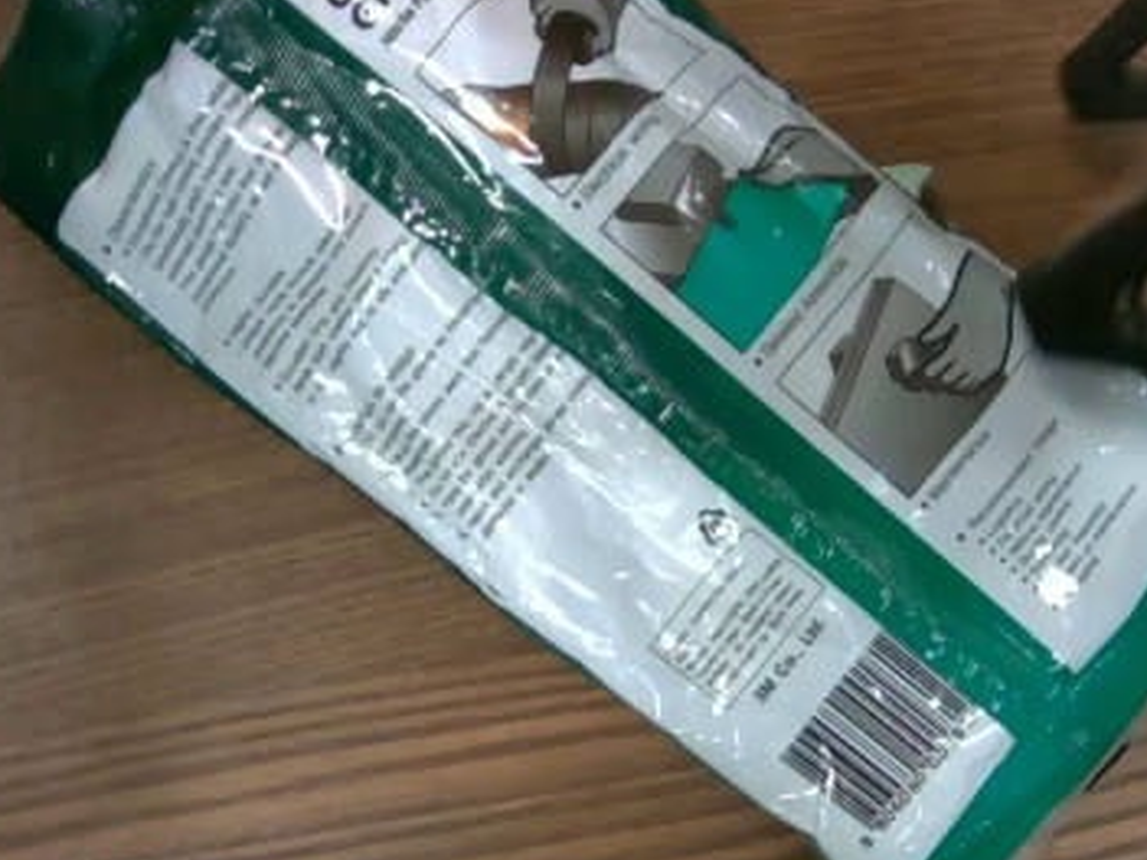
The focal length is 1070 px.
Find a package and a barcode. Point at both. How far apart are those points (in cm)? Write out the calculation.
Package: at (436, 184), depth ≈ 21.3 cm
Barcode: at (893, 721), depth ≈ 23.2 cm
Gap across the image ≈ 14.6 cm
Depth gap = 23.2 − 21.3 = 1.9 cm
Straight-line distance = √(gap across the image² + depth gap²) = √(14.6² + 1.9²) = 14.7 cm
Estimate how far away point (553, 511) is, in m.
0.22
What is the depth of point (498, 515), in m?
0.22
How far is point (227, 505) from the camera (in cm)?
24.7
